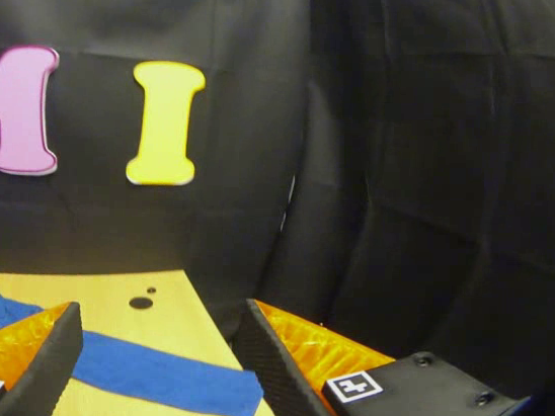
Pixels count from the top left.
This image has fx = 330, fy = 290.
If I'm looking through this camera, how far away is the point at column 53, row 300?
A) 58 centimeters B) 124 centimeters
A
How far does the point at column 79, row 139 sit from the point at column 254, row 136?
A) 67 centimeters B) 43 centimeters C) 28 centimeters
B
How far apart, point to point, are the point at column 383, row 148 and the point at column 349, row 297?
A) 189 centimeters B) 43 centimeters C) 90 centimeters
B
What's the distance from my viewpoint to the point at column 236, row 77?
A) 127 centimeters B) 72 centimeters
B
